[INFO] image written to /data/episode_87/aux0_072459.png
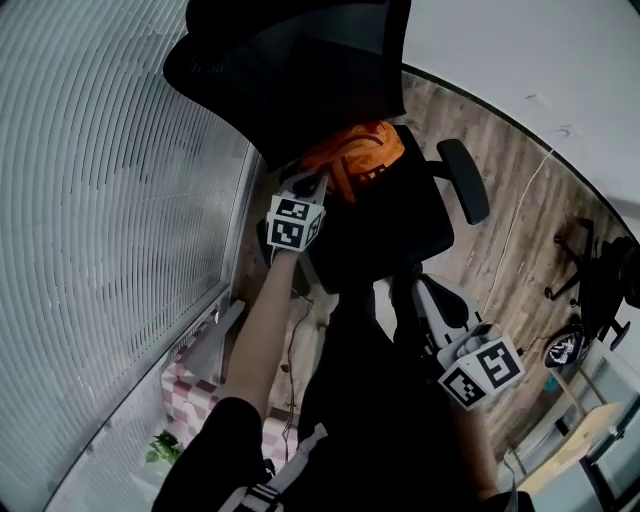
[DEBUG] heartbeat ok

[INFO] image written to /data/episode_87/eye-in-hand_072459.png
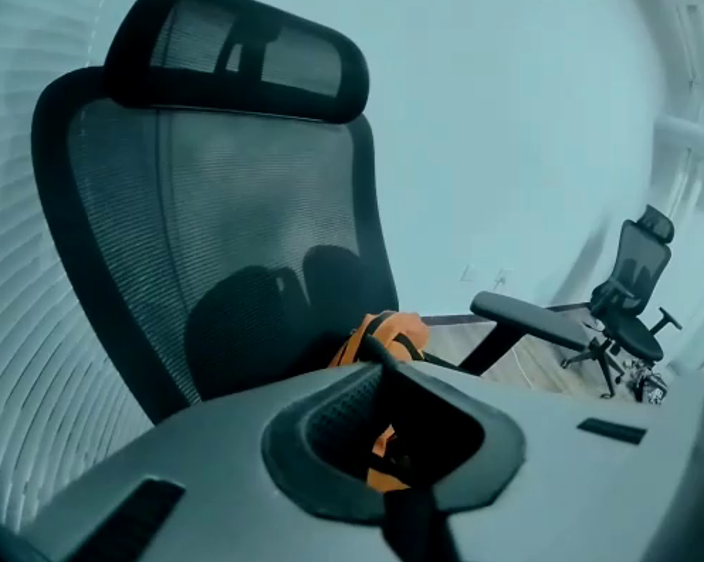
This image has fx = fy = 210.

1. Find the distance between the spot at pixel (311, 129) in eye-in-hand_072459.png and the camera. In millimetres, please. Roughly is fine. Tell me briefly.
Around 297 mm.
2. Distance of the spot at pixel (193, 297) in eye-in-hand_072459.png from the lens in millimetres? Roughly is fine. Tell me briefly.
The depth is 215 mm.
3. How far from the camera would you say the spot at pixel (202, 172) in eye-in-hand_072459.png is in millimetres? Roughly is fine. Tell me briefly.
Roughly 208 mm.
